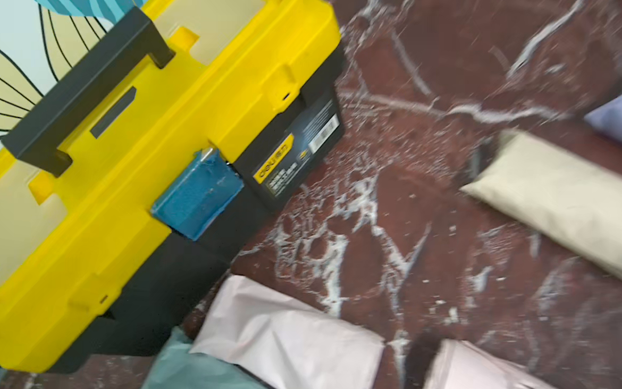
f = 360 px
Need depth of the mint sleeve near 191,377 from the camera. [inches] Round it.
13 inches
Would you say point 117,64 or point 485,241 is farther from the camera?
point 485,241
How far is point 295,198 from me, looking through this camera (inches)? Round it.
16 inches
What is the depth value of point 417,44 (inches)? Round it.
18 inches
